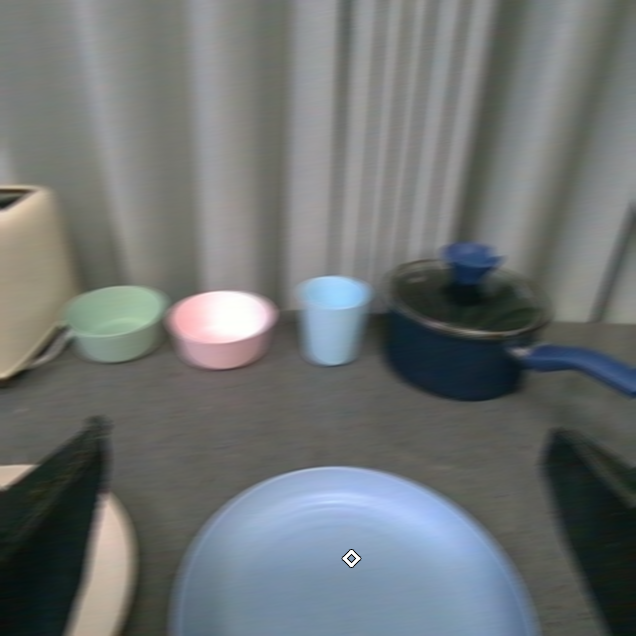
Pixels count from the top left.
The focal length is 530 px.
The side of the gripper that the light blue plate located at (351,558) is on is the right.
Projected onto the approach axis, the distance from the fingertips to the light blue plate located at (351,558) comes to 0.168 meters.
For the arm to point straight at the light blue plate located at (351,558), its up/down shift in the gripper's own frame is 0.266 meters down.
